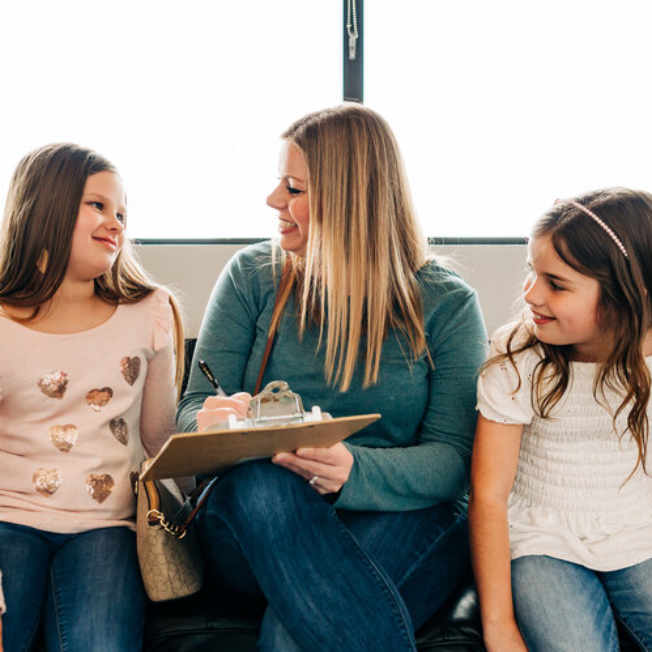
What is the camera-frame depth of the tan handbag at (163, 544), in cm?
115.5
